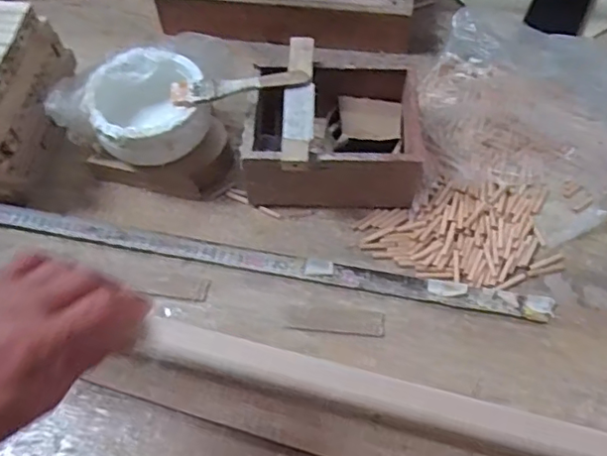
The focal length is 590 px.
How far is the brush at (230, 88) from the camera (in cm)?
60.5
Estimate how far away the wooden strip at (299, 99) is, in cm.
61.2
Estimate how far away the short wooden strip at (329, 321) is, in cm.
59.1
